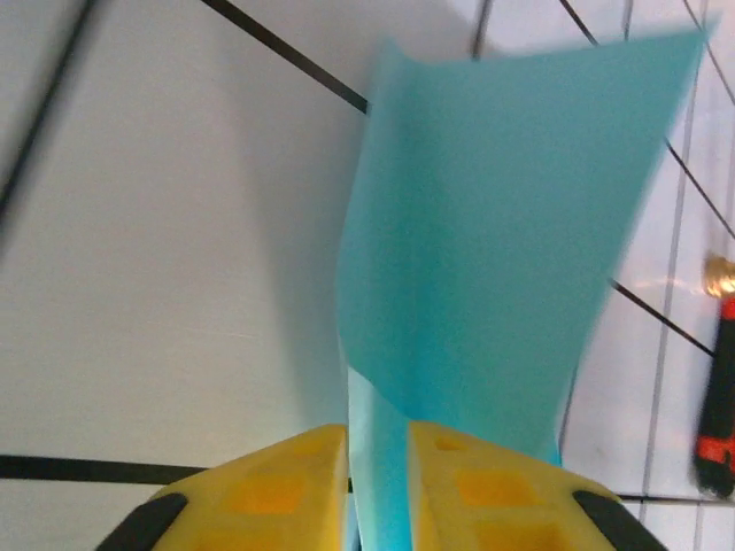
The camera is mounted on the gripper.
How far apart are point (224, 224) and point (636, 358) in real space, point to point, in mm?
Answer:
231
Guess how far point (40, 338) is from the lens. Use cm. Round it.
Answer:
8
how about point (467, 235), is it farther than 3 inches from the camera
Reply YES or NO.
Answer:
YES
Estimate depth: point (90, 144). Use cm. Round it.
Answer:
8
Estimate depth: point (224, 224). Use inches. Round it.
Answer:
4
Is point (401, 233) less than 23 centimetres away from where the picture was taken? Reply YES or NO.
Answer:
YES
